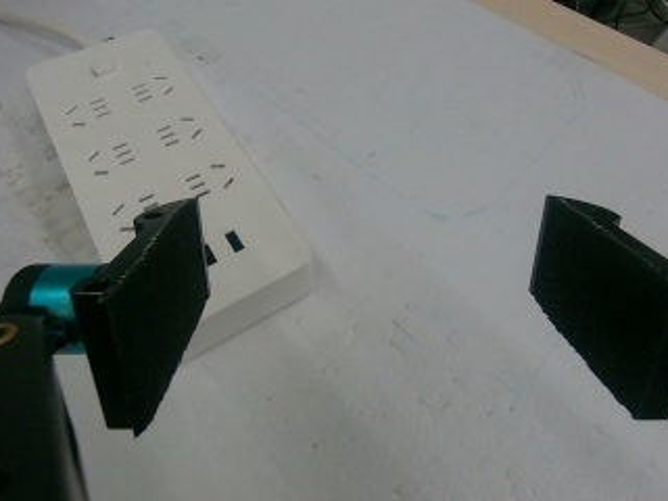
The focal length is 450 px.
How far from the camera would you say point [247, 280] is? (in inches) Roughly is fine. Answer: 8 in
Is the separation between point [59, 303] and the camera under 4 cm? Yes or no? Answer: No
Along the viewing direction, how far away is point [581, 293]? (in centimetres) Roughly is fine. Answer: 9 cm
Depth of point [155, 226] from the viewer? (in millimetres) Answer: 95 mm
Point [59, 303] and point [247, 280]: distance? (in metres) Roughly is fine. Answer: 0.12 m
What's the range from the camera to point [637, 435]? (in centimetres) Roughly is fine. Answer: 20 cm
